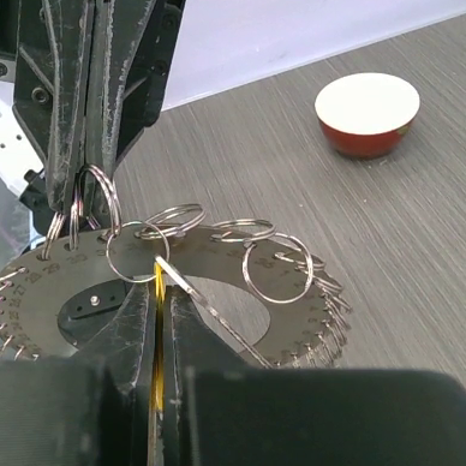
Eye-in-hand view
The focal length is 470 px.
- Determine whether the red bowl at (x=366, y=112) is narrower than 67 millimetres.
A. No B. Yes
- A. No
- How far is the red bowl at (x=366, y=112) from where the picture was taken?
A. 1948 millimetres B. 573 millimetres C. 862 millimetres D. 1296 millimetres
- B. 573 millimetres
